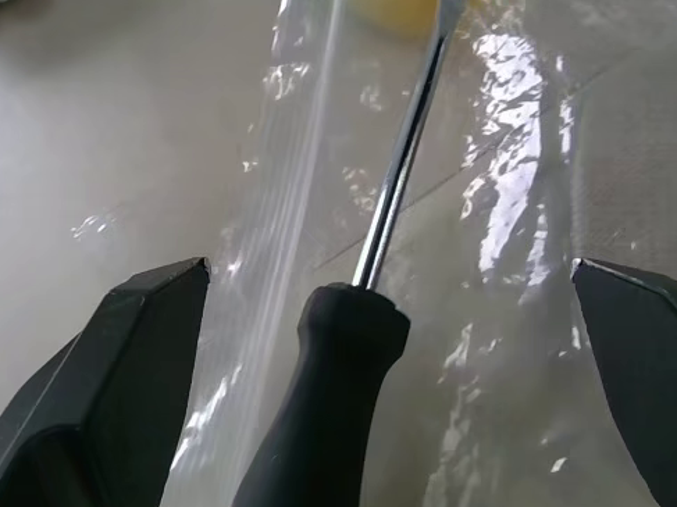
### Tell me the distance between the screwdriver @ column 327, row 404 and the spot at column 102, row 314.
0.034 m

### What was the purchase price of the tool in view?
The photo cannot tell.

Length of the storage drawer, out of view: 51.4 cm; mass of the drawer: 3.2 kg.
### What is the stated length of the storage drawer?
51.4 cm

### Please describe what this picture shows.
A screwdriver with a black handle and a shiny metal shaft lies with a clear plastic bag on a pale surface, between two dark gripper fingers, with a blurry yellow object near the top edge.

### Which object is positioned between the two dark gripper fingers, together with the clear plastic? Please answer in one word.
Screwdriver

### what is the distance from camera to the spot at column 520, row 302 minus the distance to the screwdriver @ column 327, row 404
0.034 m

